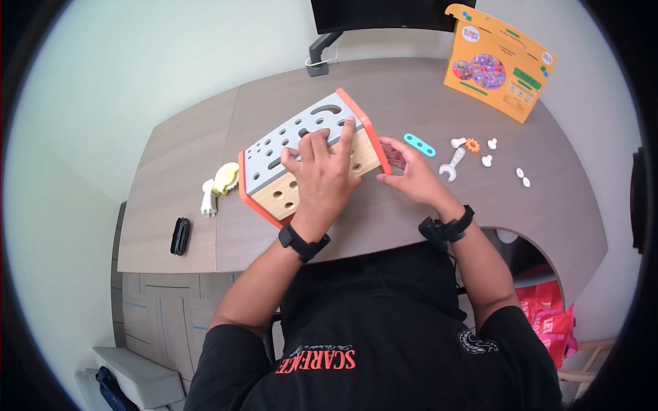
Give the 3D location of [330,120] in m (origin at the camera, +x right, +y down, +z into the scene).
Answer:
(0.007, -0.132, 0.331)

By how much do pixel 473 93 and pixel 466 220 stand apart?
2.163 feet

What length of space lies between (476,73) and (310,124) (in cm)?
70.2

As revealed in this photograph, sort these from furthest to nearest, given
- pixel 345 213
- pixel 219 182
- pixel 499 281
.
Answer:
pixel 219 182, pixel 345 213, pixel 499 281

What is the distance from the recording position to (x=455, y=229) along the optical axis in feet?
0.980

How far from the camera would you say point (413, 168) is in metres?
0.323

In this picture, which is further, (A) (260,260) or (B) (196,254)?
(B) (196,254)

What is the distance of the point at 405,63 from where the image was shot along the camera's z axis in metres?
0.737

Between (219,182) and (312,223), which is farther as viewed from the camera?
(219,182)

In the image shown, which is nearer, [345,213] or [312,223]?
[312,223]

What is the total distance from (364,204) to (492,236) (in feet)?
3.659

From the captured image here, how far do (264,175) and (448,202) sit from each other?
1.011ft

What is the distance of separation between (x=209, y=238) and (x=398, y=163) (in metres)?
0.507

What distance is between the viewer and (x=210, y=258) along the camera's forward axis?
1.579 feet

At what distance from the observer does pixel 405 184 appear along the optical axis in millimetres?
329

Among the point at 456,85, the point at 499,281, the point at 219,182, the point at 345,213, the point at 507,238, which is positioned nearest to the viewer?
the point at 499,281

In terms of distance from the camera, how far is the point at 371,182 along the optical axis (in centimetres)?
49.4

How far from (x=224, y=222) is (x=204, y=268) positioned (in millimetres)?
142

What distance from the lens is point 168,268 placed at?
0.485 m

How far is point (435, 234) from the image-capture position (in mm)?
347

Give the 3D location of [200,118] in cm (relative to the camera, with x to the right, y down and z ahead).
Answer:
(-54.4, -35.7, 74.8)

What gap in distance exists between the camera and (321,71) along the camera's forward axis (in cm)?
74.8

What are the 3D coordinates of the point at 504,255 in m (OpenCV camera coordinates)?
(1.185, 0.363, 0.979)
